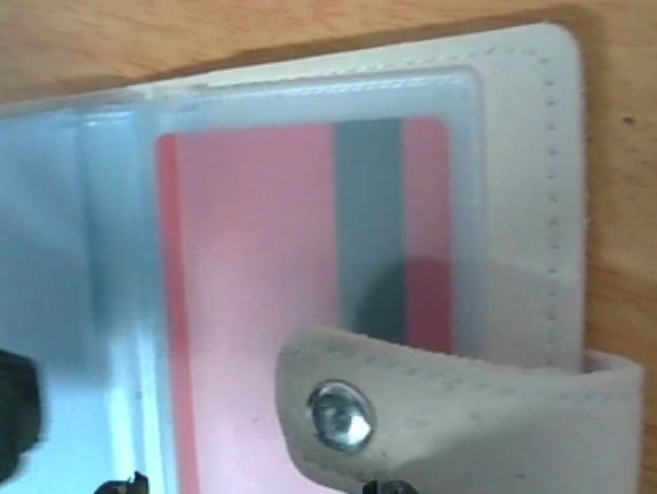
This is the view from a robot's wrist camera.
Camera distance of pixel (183, 396)? 13.7 cm
Am I right that pixel (450, 455) is closer to the camera than pixel (240, 114), or not? Answer yes or no. Yes
Straight-line distance, pixel (642, 114) to pixel (450, 455)? 4.6 cm
Distance, pixel (240, 114) to pixel (183, 396)? 5.3 cm
